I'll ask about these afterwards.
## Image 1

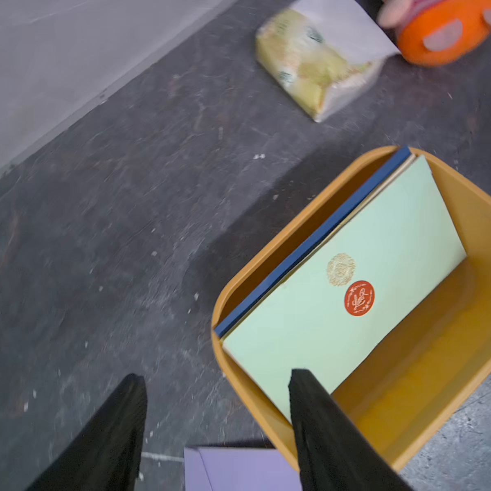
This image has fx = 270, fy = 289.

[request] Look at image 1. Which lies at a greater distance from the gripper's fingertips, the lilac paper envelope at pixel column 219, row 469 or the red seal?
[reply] The lilac paper envelope.
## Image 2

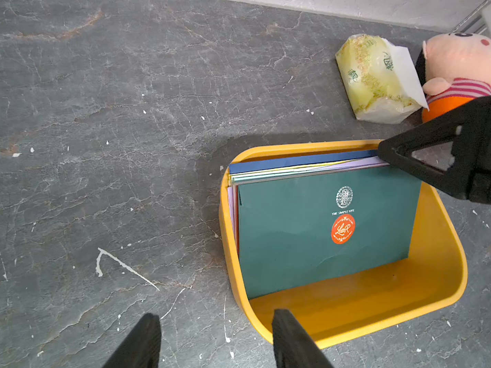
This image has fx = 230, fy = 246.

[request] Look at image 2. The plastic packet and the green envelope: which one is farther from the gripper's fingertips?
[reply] The plastic packet.
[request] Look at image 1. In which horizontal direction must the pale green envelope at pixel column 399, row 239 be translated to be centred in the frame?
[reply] Left.
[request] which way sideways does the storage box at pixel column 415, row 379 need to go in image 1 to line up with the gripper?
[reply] Left.
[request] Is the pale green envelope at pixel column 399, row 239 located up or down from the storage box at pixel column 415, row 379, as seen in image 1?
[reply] Up.
